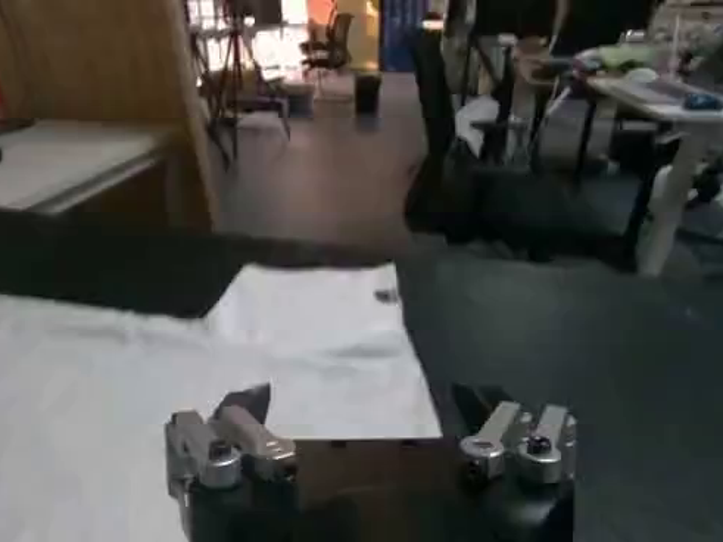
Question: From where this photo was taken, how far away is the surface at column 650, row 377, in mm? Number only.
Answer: 413

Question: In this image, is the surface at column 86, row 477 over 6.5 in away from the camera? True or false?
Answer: True.

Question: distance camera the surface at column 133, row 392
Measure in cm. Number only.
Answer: 38.8

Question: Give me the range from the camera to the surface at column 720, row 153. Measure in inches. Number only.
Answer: 63.3

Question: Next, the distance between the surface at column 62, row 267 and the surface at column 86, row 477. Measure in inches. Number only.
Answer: 14.3

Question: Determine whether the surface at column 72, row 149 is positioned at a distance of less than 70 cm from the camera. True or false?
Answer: False.

